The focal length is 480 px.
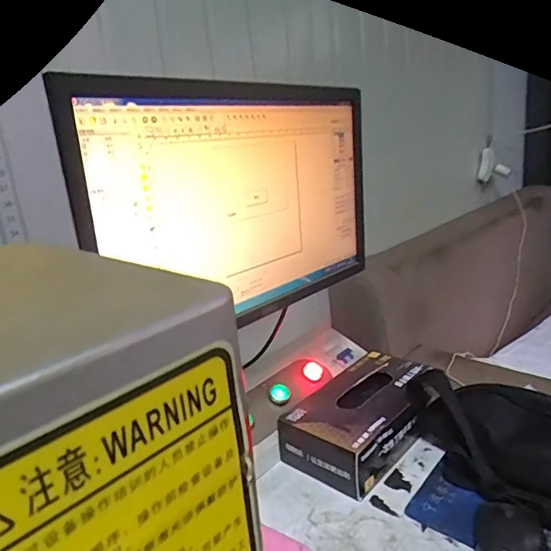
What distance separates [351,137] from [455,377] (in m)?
0.613

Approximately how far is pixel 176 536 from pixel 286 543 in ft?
1.375

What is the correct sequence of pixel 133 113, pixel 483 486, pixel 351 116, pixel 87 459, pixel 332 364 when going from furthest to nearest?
pixel 332 364 → pixel 351 116 → pixel 483 486 → pixel 133 113 → pixel 87 459

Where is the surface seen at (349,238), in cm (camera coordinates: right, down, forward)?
(10.5, -5.3, 68.1)

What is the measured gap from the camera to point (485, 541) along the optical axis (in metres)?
0.448

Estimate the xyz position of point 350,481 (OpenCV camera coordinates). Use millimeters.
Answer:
(84, 231, 540)

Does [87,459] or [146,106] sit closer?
[87,459]

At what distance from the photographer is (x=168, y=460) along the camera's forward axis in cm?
9.4

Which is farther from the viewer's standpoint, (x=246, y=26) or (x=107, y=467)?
(x=246, y=26)

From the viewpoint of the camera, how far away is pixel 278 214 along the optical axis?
57.7 cm

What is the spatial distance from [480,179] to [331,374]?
1052 mm

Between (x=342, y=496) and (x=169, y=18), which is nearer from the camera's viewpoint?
(x=342, y=496)

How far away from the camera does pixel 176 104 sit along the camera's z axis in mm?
440

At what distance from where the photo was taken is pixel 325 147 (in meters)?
0.624

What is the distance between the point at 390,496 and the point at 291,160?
405mm

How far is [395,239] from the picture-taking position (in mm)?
1174

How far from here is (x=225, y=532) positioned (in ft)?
0.359

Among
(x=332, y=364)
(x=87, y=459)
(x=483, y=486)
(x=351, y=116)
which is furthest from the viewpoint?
(x=332, y=364)

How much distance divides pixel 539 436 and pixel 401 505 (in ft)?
0.547

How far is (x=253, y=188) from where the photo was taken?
0.530m

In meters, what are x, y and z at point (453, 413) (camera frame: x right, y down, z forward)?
(0.204, 0.158, 0.553)

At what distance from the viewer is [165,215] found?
1.473ft

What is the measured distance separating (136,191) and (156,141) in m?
0.050
